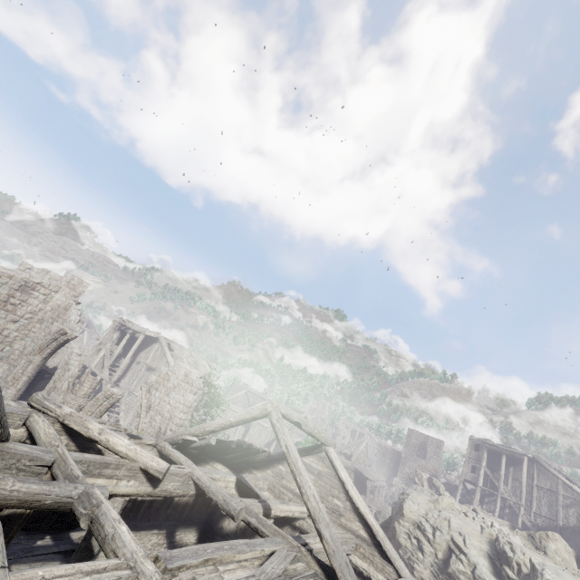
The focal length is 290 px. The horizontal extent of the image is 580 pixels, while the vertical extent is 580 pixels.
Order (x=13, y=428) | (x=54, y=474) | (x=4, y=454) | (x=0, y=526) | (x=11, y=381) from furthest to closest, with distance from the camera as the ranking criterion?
(x=11, y=381)
(x=13, y=428)
(x=54, y=474)
(x=4, y=454)
(x=0, y=526)

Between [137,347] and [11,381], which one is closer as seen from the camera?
[11,381]

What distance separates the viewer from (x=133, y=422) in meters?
27.2

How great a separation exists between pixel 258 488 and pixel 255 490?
193cm

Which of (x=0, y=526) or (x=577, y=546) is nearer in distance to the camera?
(x=0, y=526)

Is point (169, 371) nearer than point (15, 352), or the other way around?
point (169, 371)

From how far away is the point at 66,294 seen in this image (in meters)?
21.3

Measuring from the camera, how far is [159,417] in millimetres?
14078

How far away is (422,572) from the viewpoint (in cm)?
1630

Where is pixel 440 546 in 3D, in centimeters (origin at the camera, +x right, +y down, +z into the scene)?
(865, 1468, 1662)

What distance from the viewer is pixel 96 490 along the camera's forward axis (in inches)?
236

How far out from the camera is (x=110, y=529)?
16.9ft

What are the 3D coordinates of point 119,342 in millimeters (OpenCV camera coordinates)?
(-20709, 6317, 35156)

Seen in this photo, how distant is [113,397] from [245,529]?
927 centimetres

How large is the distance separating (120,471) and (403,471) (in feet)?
189

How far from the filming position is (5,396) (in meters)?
18.0

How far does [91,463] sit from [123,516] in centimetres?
525

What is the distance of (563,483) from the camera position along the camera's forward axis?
33281 mm

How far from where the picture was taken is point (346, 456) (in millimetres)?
39750

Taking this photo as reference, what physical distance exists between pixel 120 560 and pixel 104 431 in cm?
520

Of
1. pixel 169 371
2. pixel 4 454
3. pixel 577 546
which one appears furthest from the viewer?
pixel 577 546

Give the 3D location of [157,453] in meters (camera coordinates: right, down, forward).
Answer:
(-5.28, 6.50, 11.53)

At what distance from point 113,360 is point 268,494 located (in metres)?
24.8
